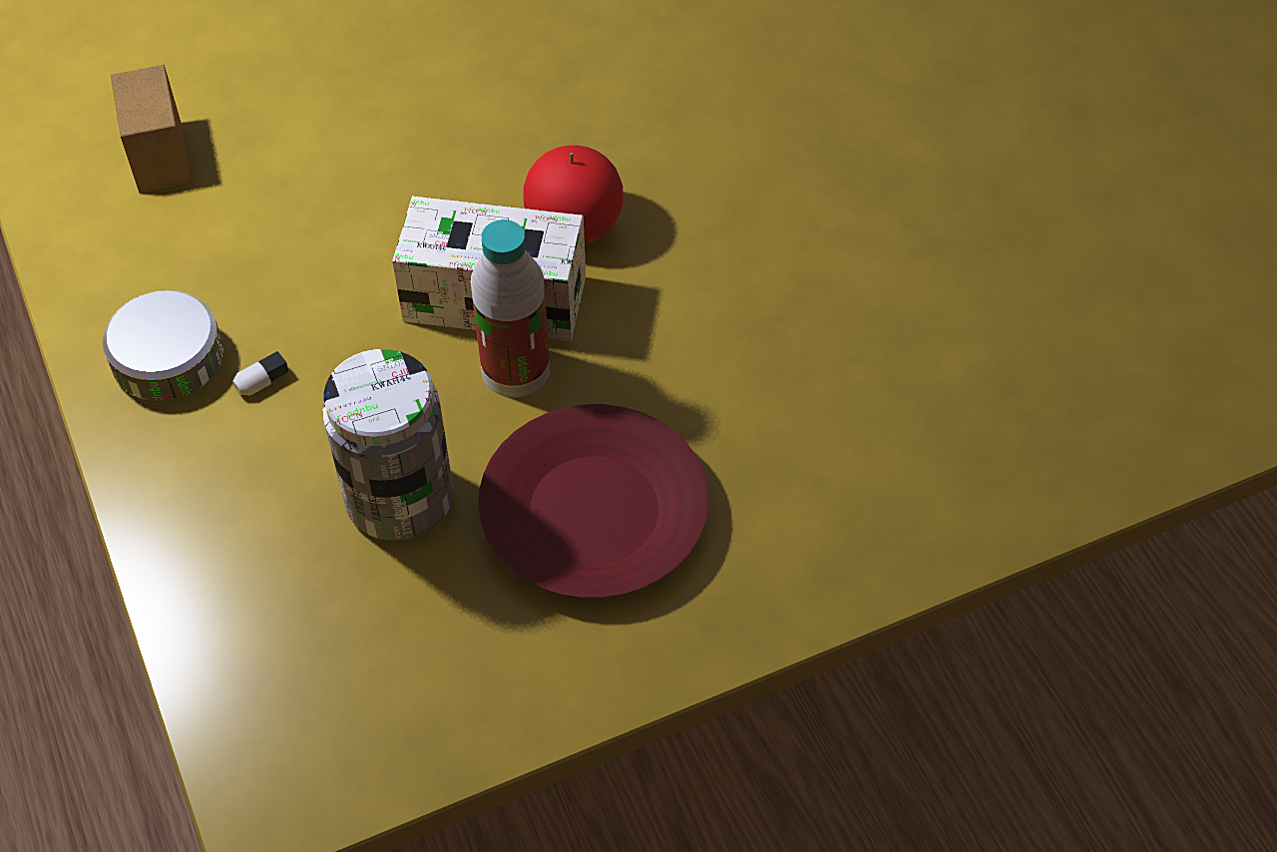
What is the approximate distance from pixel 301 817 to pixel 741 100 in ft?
2.36

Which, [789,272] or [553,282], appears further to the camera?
[789,272]

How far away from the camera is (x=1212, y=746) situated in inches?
76.29

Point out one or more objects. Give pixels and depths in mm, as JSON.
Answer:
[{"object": "plug", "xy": [260, 374], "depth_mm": 1359}, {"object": "plate", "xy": [593, 500], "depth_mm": 1308}]

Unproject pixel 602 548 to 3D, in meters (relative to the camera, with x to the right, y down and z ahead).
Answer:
(-0.026, 0.086, 1.284)

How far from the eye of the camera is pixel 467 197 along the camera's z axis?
148.4 centimetres

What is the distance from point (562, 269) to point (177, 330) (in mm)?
293

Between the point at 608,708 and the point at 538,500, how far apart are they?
0.17m

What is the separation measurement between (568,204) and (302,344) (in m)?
0.23

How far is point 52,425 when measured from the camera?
2187mm

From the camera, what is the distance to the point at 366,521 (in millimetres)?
1274

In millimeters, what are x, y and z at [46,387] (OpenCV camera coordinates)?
(-724, -47, 2220)

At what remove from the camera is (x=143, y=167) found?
4.806 feet

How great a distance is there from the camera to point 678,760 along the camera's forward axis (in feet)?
6.33

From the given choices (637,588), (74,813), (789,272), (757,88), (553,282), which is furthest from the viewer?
(74,813)

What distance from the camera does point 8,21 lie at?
63.27 inches

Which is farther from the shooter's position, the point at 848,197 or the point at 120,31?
the point at 120,31

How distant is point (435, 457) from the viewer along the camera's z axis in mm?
1238
